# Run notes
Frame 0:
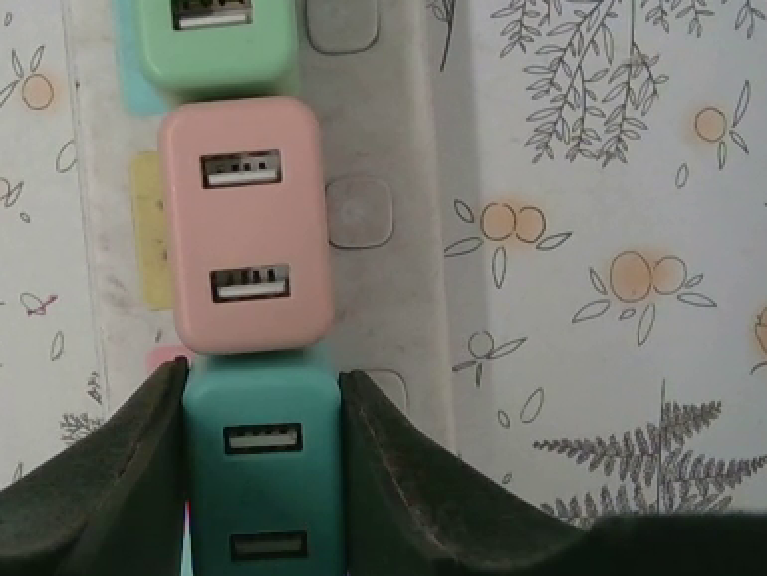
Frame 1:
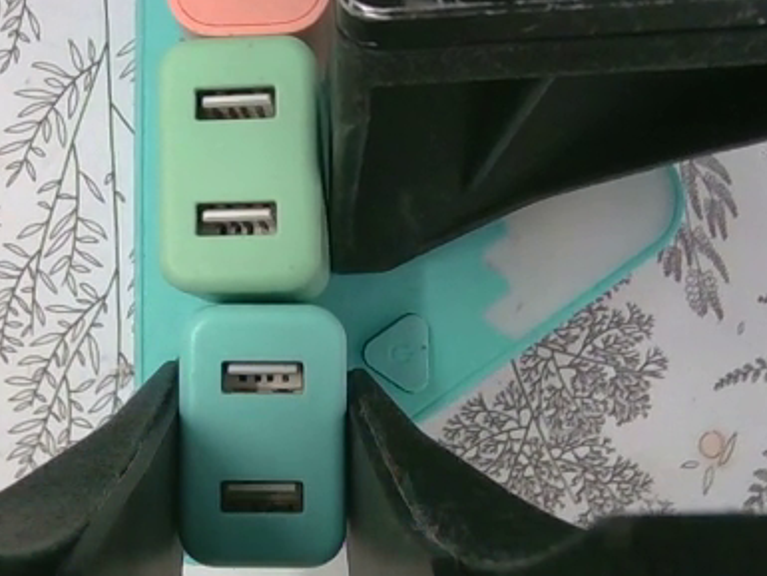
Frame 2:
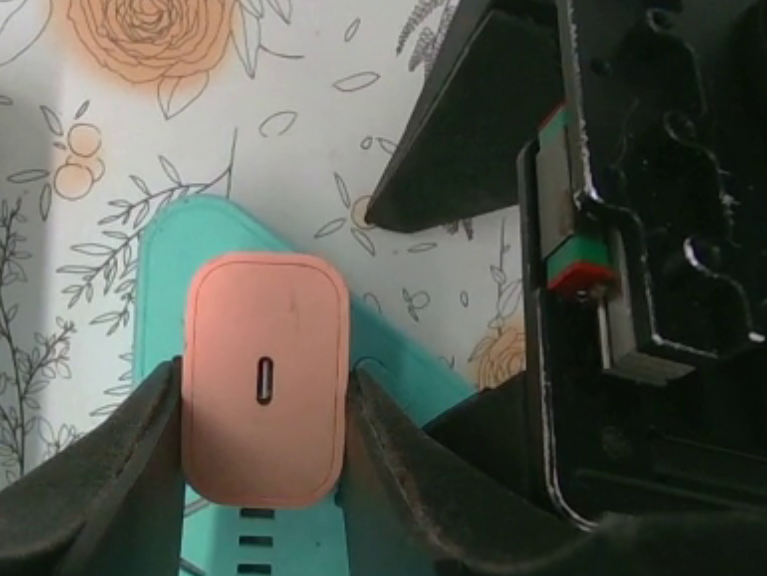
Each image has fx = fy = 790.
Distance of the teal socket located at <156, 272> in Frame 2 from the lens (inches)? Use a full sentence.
From where the picture was taken, the teal socket located at <156, 272> in Frame 2 is about 6.8 inches away.
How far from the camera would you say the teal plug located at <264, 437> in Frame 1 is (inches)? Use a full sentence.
The teal plug located at <264, 437> in Frame 1 is at a depth of 4.6 inches.
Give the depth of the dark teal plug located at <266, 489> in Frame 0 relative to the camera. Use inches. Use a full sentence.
The range from the camera to the dark teal plug located at <266, 489> in Frame 0 is 4.8 inches.
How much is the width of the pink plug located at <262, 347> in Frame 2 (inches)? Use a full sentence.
To grasp the pink plug located at <262, 347> in Frame 2, the gripper must open about 1.1 inches.
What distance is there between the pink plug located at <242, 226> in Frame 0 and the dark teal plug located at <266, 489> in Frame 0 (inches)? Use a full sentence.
distance from the pink plug located at <242, 226> in Frame 0 to the dark teal plug located at <266, 489> in Frame 0 is roughly 1.6 inches
